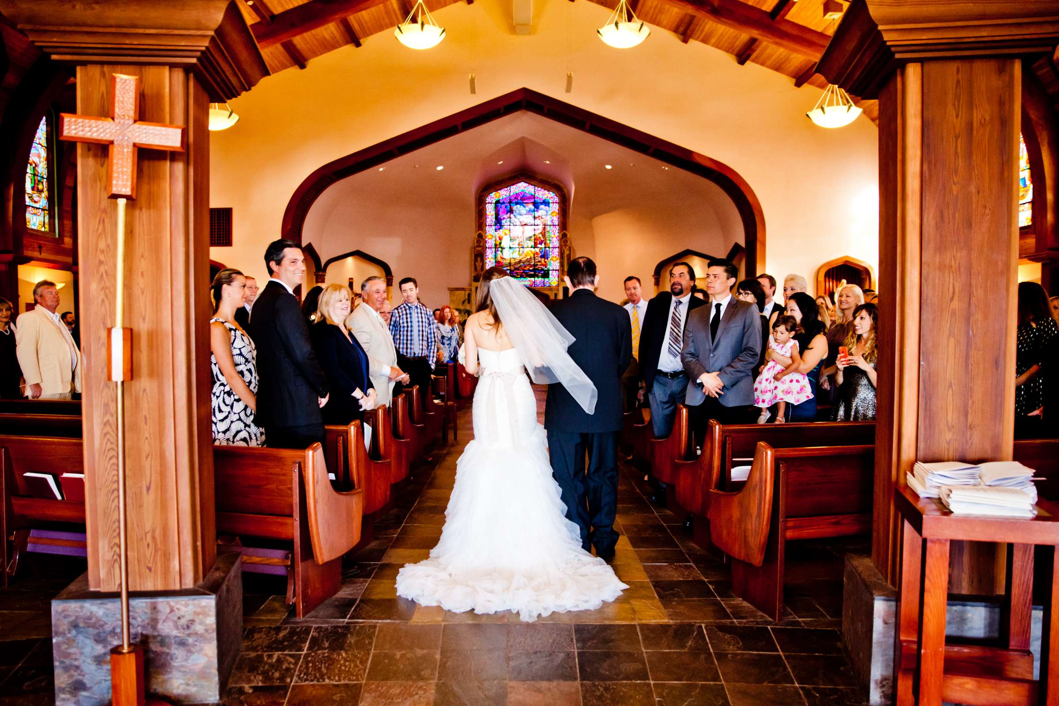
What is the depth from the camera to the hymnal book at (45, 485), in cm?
287.5
